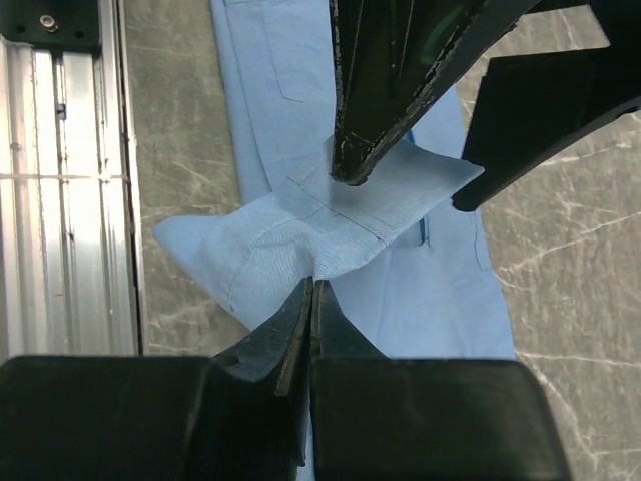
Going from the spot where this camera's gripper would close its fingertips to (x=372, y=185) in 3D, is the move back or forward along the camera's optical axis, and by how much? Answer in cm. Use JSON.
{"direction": "forward", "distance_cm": 2.2}

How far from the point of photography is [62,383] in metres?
0.033

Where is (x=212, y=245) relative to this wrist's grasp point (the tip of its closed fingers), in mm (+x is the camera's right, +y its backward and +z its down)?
(-46, -26, -16)

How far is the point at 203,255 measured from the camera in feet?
0.583

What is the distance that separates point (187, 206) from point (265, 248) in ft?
0.718

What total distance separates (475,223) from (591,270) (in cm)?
20.4

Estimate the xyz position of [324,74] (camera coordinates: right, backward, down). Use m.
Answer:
(-0.005, -0.397, -0.166)

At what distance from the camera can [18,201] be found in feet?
1.020

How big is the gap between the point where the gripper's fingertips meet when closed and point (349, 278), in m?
0.240

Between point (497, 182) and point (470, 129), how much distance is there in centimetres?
3.3

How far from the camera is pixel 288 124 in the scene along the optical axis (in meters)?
0.379

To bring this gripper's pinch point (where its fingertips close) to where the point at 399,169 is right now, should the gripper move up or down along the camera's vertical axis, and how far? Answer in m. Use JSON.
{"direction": "up", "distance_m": 0.049}

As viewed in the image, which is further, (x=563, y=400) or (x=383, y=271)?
(x=563, y=400)

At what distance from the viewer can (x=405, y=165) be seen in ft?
0.576

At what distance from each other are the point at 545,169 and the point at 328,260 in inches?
18.13

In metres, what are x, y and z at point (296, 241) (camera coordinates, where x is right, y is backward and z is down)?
(-0.013, -0.158, 0.001)

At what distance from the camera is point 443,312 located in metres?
0.417

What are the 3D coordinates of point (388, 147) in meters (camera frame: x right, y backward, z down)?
(0.020, -0.131, -0.030)

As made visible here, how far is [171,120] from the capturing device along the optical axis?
354mm

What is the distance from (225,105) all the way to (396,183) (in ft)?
0.853

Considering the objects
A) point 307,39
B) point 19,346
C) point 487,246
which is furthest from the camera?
point 487,246

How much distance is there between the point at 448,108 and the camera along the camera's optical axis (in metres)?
0.450

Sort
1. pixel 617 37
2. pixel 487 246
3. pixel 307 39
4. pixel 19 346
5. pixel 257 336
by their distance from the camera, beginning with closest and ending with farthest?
pixel 257 336 < pixel 617 37 < pixel 19 346 < pixel 307 39 < pixel 487 246

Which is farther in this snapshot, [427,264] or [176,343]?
[427,264]

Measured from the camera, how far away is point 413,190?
0.542 ft

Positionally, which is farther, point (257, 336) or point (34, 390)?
point (257, 336)

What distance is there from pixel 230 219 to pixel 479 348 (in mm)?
355
